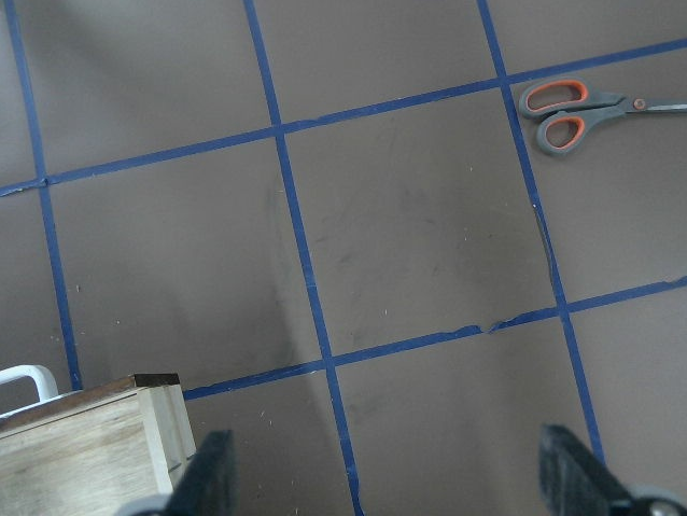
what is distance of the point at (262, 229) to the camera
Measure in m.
Around 0.499 meters.
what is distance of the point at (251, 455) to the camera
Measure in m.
Around 0.484 meters.
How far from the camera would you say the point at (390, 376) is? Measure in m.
Around 0.490 meters.
